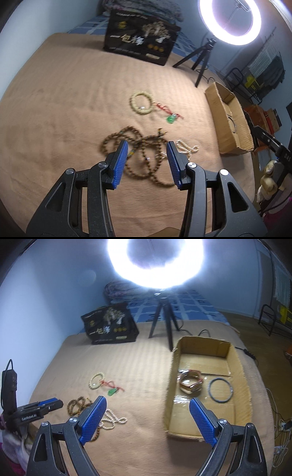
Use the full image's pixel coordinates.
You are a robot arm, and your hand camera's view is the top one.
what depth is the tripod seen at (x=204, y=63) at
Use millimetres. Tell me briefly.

The camera sees the tripod seen at (x=204, y=63) at a depth of 353 millimetres.

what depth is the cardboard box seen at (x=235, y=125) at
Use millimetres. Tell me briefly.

The camera sees the cardboard box seen at (x=235, y=125) at a depth of 360 millimetres.

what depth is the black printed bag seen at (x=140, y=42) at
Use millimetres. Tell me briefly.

The camera sees the black printed bag seen at (x=140, y=42) at a depth of 319 millimetres.

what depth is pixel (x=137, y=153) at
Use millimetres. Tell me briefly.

The camera sees pixel (x=137, y=153) at a depth of 195 millimetres.

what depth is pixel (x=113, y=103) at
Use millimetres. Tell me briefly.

The camera sees pixel (x=113, y=103) at a depth of 232 millimetres.

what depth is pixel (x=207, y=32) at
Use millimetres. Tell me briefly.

The camera sees pixel (x=207, y=32) at a depth of 1186 millimetres.

